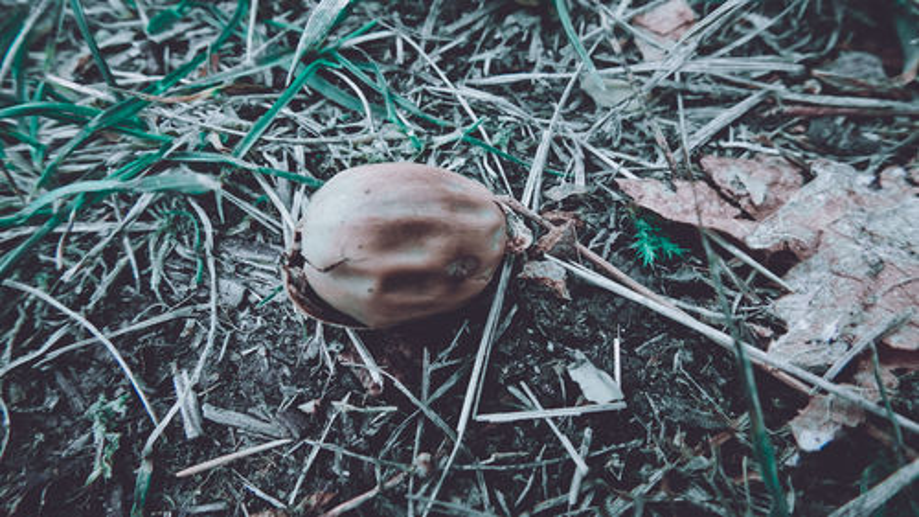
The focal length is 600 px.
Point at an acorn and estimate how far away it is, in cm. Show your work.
Pixel: (394, 245)
Endpoints: (283, 271), (504, 218)
Apparent size = sqrt((504 - 283)^2 + (271 - 218)^2) = 227 px
Actual size: about 2.2 cm
Distance = focal length * actual size / apparent size = 600 * 2.2 / 227 = 5.8 cm
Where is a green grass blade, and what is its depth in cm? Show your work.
Pixel: (243, 166)
Endpoints: (171, 155), (322, 183)
Apparent size = sqrt((322 - 171)^2 + (183 - 155)^2) = 154 px
Actual size: about 1.9 cm
Distance = focal length * actual size / apparent size = 600 * 1.9 / 154 = 7.4 cm
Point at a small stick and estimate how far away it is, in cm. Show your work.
Pixel: (585, 252)
Endpoints: (499, 197), (673, 308)
Apparent size = sqrt((673 - 499)^2 + (308 - 197)^2) = 206 px
Actual size: about 2.4 cm
Distance = focal length * actual size / apparent size = 600 * 2.4 / 206 = 7.0 cm
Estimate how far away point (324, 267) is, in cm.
5.9
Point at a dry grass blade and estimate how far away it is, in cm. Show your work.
Pixel: (230, 459)
Endpoints: (175, 475), (293, 440)
Apparent size = sqrt((293 - 175)^2 + (475 - 440)^2) = 123 px
Actual size: about 1.3 cm
Distance = focal length * actual size / apparent size = 600 * 1.3 / 123 = 6.3 cm
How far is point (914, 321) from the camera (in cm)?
6.1
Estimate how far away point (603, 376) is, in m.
0.064
